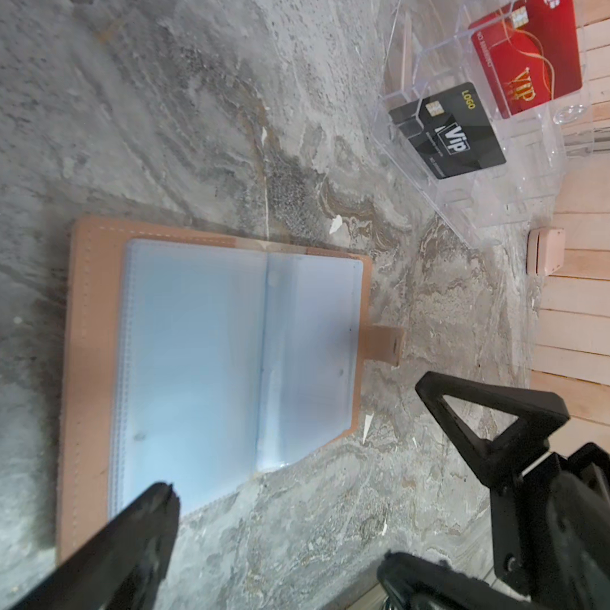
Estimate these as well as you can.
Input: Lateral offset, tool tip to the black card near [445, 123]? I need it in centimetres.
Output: The left-right offset of the black card near [445, 123] with respect to the end effector is 5.3 cm right.
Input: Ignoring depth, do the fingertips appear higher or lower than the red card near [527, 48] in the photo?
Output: The fingertips are lower in the photo.
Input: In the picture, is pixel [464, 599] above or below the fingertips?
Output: Pixel [464, 599] appears below the fingertips in the picture.
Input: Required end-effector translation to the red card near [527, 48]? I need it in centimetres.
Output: For the tool tip to get to the red card near [527, 48], move it 10.1 cm right, 10.1 cm up and 20.4 cm forward.
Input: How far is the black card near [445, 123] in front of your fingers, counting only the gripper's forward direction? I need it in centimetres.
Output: Along the tool axis, the black card near [445, 123] sits beyond the tool tip by 19.9 cm.
